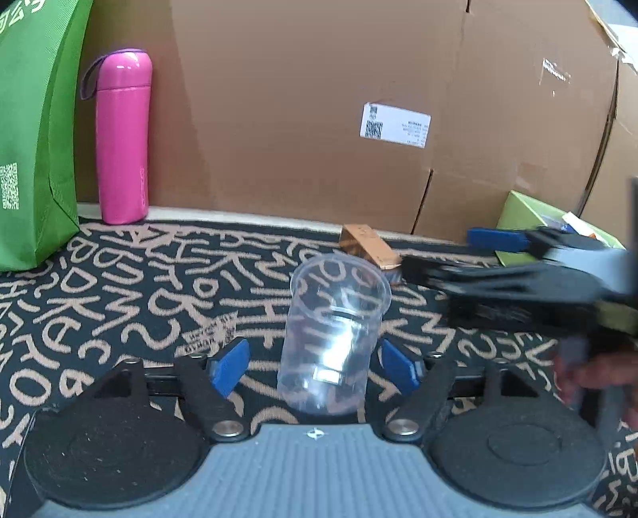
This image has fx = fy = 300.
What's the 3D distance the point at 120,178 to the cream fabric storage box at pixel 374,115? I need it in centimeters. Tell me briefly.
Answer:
There isn't a cream fabric storage box in this view.
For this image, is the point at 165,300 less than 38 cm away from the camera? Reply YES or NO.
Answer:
YES
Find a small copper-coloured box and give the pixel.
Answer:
368,247
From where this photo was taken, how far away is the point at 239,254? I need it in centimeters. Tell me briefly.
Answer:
It's about 28.2 cm away.
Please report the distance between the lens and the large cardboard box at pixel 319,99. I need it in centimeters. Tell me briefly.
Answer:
About 28.8 cm.
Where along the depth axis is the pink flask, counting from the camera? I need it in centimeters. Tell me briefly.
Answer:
It's 24.3 cm away.
